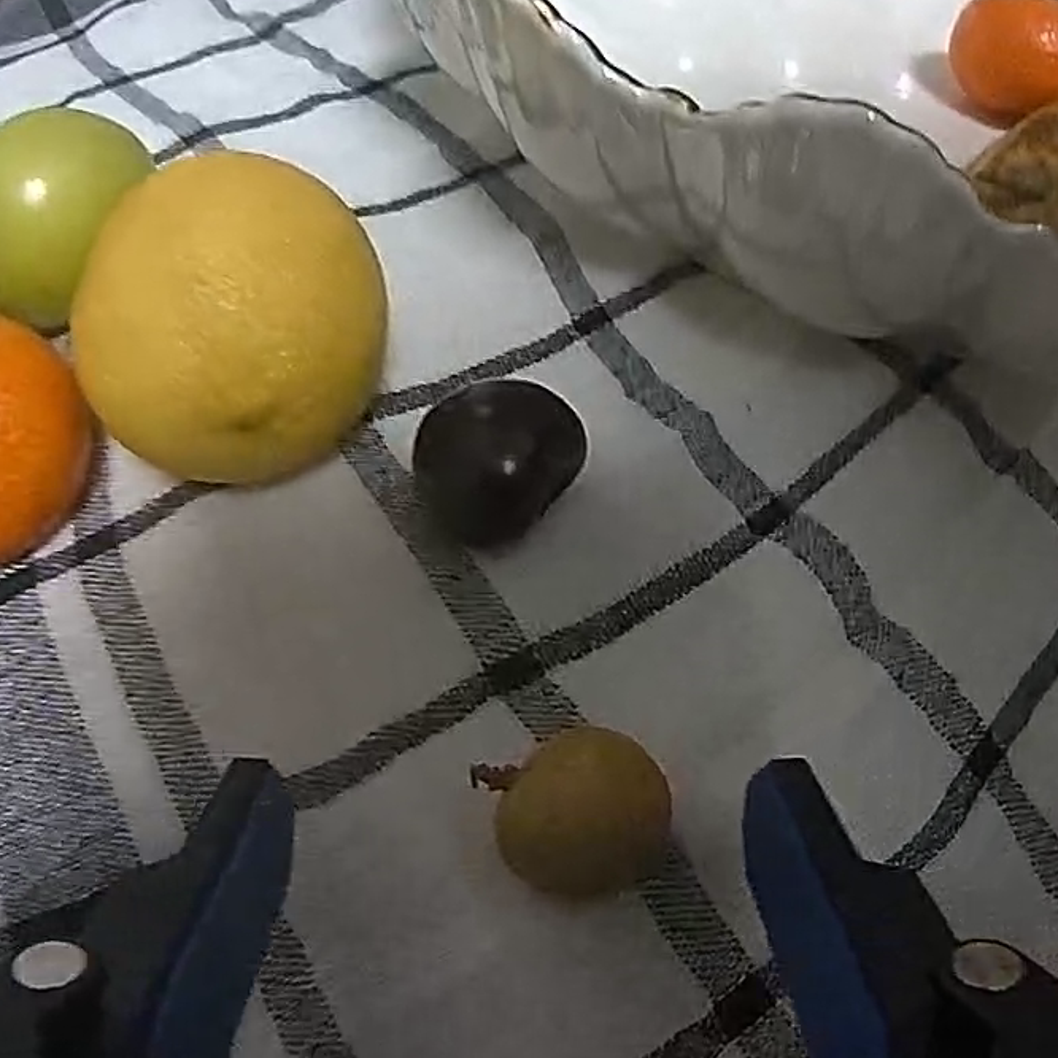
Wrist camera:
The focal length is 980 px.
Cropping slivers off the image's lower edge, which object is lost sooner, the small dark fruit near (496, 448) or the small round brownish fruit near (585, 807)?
the small round brownish fruit

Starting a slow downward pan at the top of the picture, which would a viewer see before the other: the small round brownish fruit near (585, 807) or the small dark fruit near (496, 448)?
the small dark fruit

